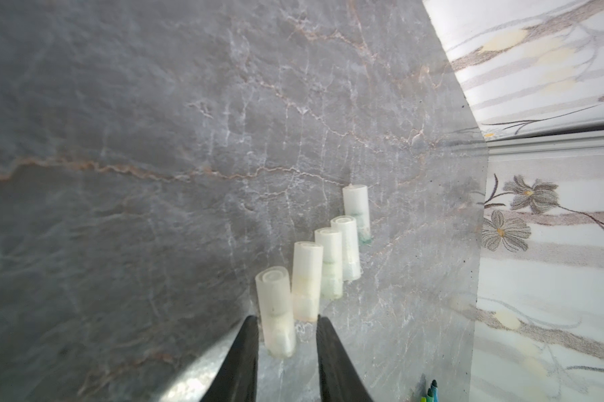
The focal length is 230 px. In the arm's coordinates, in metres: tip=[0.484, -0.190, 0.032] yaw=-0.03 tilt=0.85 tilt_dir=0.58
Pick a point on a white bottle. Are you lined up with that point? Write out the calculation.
White bottle: at (271, 279)
Where the gripper would land, going straight down: (272, 319)
Error right in the image ≈ 0.002 m
Error up in the image ≈ 0.016 m
Image right, in the arm's axes = (cos(yaw), sin(yaw)) = (cos(-0.03), sin(-0.03)) = (1.000, -0.030)
Image up, in the arm's axes = (-sin(yaw), cos(yaw)) = (0.030, 1.000)
Move = error right * image right + error up * image up = 0.002 * (1.000, -0.030) + 0.016 * (0.030, 1.000) = (0.002, 0.016) m
Target = tip + move = (0.484, -0.190) + (0.002, 0.016) = (0.486, -0.174) m
Distance to move = sqrt(0.002^2 + 0.016^2) = 0.016 m
Lined up (within 0.02 m)? 0.016 < 0.02, so yes
